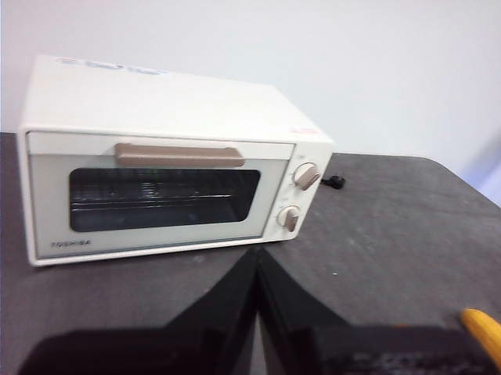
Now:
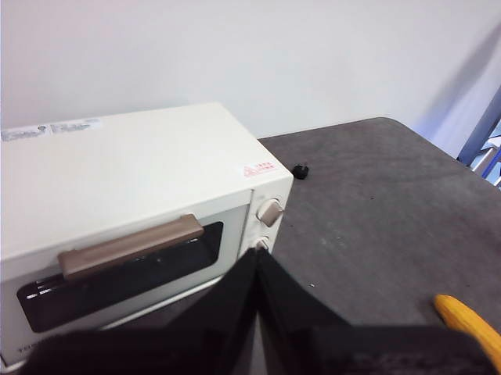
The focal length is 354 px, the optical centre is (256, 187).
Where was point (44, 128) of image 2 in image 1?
[122, 67]
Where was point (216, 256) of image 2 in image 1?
[246, 212]
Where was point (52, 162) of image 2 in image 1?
[124, 87]
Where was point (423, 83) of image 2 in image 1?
[470, 133]
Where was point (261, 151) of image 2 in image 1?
[307, 120]
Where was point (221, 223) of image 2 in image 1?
[258, 174]
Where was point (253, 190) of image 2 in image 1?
[295, 144]
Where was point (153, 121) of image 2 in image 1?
[213, 84]
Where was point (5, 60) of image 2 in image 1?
[98, 20]
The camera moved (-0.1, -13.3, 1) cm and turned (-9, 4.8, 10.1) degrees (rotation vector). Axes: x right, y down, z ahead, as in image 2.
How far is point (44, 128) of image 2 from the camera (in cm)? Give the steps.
In image 1: (122, 67)
Lens distortion: small
Without the rotation = (122, 67) rotated by (9, -4.8, -10.1) degrees = (50, 27)
Parallax in y = 27 − 128 = -101 px
Pixels from centre = 27 − 187 = -160 px
Depth = (focal length × move down − pixels from centre × move ahead) ÷ parallax = (354 × (-13.3) − (-160) × 1) ÷ (-101) = (-4708.2 − (-160)) ÷ (-101) = -4548.2 ÷ (-101) = 45.0 cm
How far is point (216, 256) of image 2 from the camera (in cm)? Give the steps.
In image 1: (246, 212)
Lens distortion: small
Without the rotation = (246, 212) rotated by (9, -4.8, -10.1) degrees = (216, 161)
Parallax in y = 161 − 256 = -95 px
Pixels from centre = 161 − 187 = -26 px
Depth = (focal length × move down − pixels from centre × move ahead) ÷ parallax = (354 × (-13.3) − (-26) × 1) ÷ (-95) = (-4708.2 − (-26)) ÷ (-95) = -4682.2 ÷ (-95) = 49.3 cm
